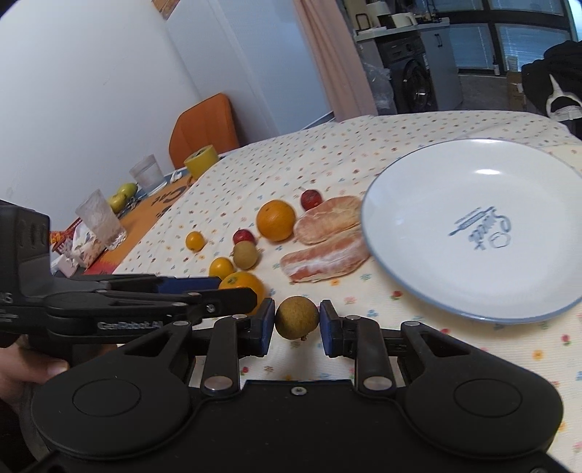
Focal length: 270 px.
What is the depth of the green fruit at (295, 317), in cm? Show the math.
Actual span ≈ 2.3 cm
Opposite edges: (279, 333), (312, 302)
Span in the image = √((312 - 279)² + (333 - 302)²) = 45 px
Depth = focal length · actual span / span in the image = 270 · 2.3 / 45 = 13.8 cm
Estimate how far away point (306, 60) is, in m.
1.004
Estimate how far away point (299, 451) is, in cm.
3.8
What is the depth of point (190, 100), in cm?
123.8
